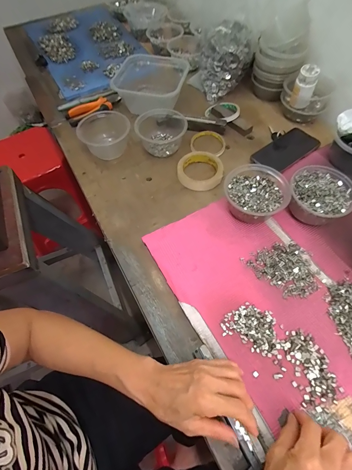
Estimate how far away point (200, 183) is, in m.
0.564
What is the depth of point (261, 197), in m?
0.471
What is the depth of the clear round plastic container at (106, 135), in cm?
60.5
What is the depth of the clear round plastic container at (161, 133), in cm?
61.9
